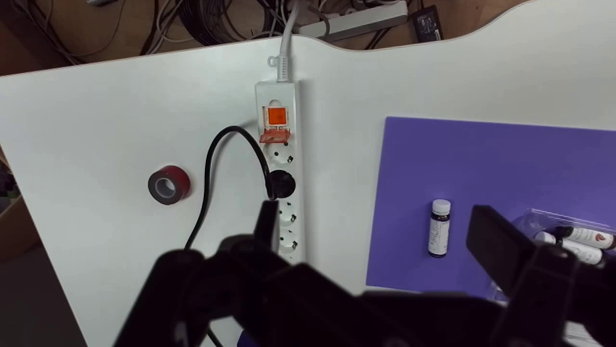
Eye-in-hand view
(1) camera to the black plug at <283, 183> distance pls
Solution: 0.447 meters.
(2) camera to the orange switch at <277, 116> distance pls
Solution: 0.426 meters.
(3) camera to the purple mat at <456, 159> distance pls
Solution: 0.452 meters.
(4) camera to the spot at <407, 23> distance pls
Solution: 1.049 meters.
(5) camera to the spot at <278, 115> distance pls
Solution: 0.425 meters.
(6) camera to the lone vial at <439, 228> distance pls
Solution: 0.462 meters.
